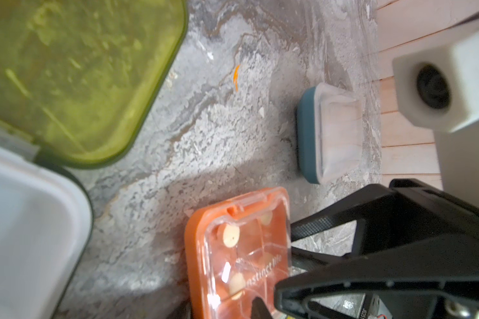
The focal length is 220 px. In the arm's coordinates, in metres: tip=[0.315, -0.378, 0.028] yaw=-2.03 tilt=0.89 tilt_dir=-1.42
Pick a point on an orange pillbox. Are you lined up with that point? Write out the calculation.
Orange pillbox: pixel (238, 240)
Where the gripper would land, going straight down: (221, 307)
Gap right in the image ~ 0.012 m
Gap up in the image ~ 0.025 m
Image right, in the arm's axes = (cos(yaw), sin(yaw)) = (cos(-2.03), sin(-2.03)) = (-0.443, -0.896)
Image up, in the arm's axes = (-sin(yaw), cos(yaw)) = (0.896, -0.443)
Move = gap right * image right + gap up * image up = 0.012 * (-0.443, -0.896) + 0.025 * (0.896, -0.443) = (0.017, -0.022) m
Goal = tip + move = (0.315, -0.378) + (0.017, -0.022) = (0.332, -0.400) m
Length of the move = sqrt(0.017**2 + (-0.022)**2) = 0.028 m
Lined up (within 0.02 m)? 0.028 >= 0.02, so no
